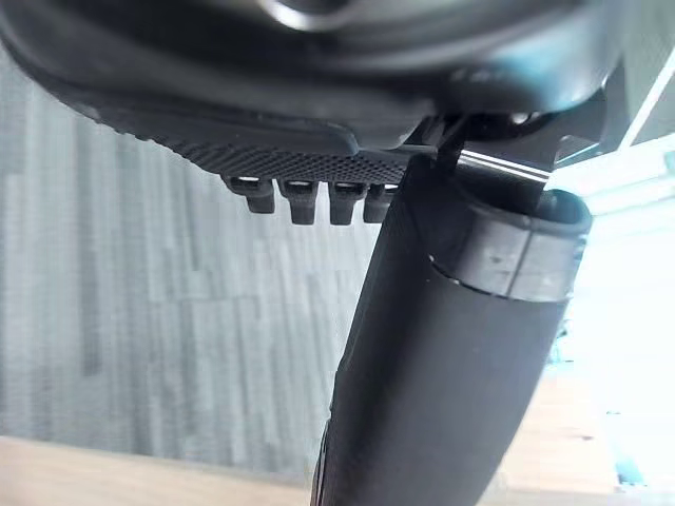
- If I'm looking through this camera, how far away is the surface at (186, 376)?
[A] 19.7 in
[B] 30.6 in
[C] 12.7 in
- [B] 30.6 in
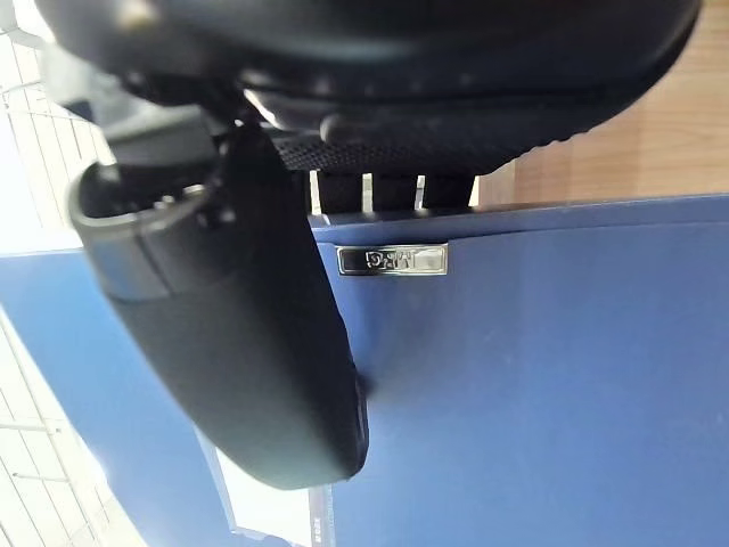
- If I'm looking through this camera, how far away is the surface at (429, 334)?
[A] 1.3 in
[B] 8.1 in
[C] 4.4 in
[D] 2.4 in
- [C] 4.4 in
